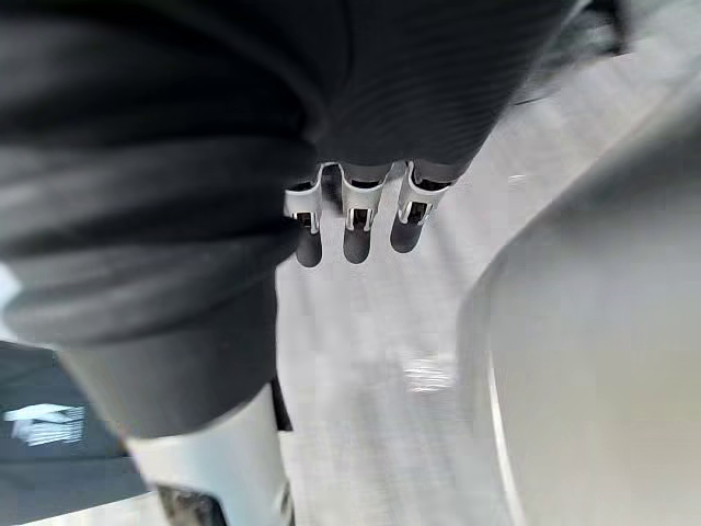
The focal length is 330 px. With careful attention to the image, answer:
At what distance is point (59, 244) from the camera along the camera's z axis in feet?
0.14

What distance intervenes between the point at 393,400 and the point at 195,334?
22.33 inches

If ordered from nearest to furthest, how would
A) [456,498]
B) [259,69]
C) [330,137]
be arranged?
[259,69]
[330,137]
[456,498]

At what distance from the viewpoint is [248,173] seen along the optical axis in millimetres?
50

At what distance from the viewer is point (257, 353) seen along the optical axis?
0.199ft

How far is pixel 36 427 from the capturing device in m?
0.58

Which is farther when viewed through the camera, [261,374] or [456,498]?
[456,498]

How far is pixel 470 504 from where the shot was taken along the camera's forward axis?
18.72 inches

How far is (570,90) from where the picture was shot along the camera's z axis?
580 mm

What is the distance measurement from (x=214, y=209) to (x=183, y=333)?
19 millimetres

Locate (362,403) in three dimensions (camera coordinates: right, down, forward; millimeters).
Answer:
(39, 227, 593)

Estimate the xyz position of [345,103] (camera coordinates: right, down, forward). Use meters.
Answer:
(0.001, -0.033, 0.063)

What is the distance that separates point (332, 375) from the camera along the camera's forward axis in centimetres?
63.4

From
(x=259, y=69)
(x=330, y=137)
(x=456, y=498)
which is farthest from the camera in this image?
(x=456, y=498)

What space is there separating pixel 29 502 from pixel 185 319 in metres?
0.80

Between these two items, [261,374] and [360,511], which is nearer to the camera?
[261,374]

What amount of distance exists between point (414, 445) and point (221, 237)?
57.5cm

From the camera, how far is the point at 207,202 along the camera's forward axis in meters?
0.05

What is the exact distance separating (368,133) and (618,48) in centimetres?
77.1

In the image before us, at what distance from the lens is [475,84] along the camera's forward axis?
0.06 meters

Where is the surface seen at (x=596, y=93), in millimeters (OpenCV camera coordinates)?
(438, -313, 557)

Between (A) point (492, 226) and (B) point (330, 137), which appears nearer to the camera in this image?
(B) point (330, 137)
